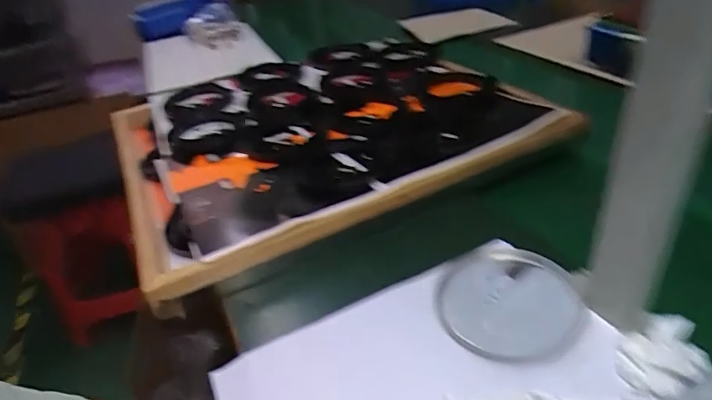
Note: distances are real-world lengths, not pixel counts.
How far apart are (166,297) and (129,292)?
114.8 centimetres

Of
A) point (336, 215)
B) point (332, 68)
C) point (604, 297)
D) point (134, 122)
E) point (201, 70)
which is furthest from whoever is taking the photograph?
point (201, 70)

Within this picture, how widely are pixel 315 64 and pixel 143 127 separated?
35.6cm

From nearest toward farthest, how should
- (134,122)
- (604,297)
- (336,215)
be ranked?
(604,297), (336,215), (134,122)

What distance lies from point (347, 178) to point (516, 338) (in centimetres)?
28.0

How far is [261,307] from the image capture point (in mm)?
556

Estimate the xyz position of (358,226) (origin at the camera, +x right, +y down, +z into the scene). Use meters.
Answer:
(0.002, 0.031, 0.566)

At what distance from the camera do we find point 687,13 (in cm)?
28.1

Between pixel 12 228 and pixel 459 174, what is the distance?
1.54m

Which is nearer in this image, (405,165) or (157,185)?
(405,165)

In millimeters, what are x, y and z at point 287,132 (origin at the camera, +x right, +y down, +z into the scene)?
(-106, -104, 744)

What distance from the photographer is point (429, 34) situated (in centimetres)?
143.6

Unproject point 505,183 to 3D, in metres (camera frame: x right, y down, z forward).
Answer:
(0.198, -0.022, 0.637)

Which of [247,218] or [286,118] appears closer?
[247,218]

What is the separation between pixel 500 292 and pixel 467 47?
814mm

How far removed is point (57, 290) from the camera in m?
1.53

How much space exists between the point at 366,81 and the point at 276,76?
0.568 ft

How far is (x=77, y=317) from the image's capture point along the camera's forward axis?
1.51 metres

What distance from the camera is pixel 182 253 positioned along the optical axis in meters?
0.57

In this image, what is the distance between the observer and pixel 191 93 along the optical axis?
0.87m

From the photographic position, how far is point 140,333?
1.48 metres

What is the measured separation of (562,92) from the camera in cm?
88.3
